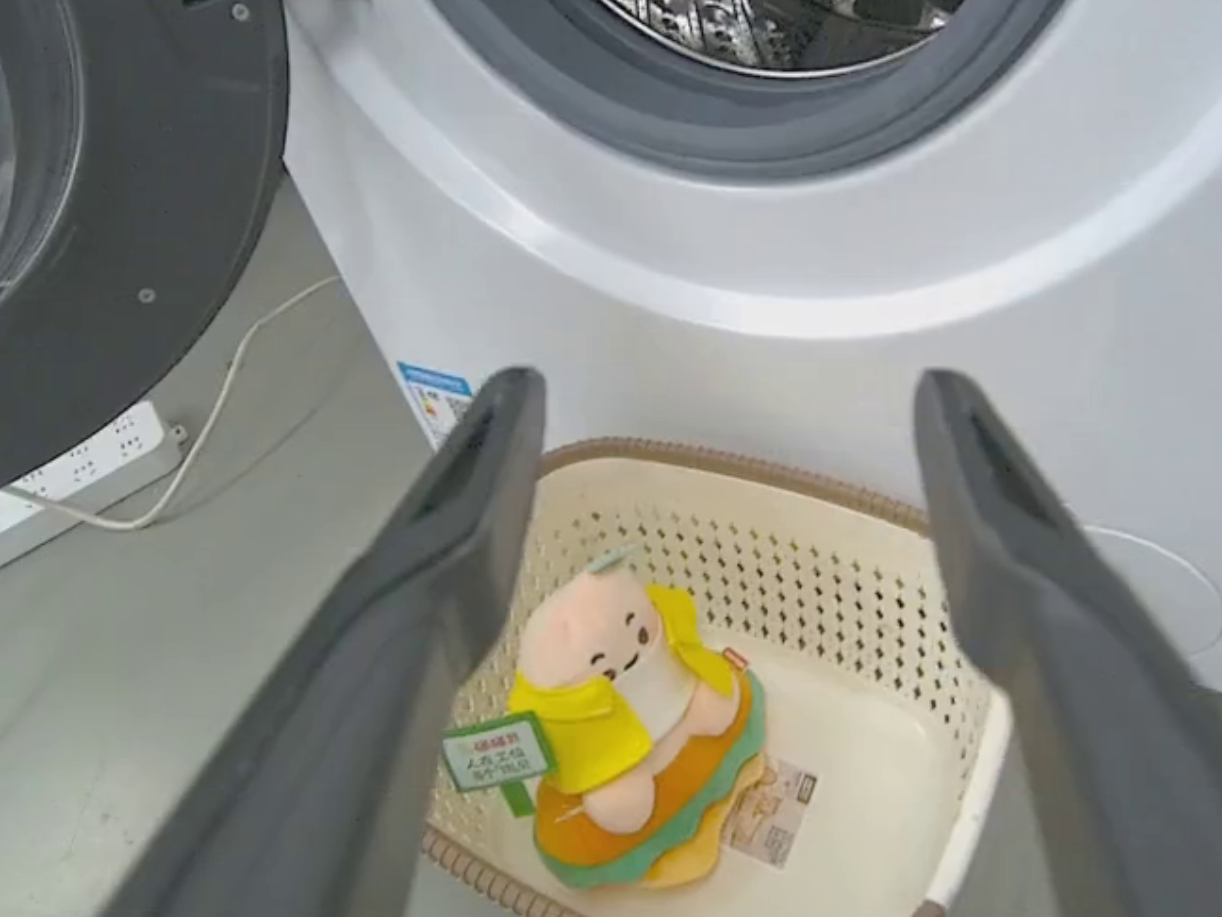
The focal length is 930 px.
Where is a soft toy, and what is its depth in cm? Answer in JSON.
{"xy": [644, 702], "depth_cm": 45.1}
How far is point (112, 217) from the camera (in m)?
0.444
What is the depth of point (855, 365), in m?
0.454
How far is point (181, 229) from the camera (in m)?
0.465
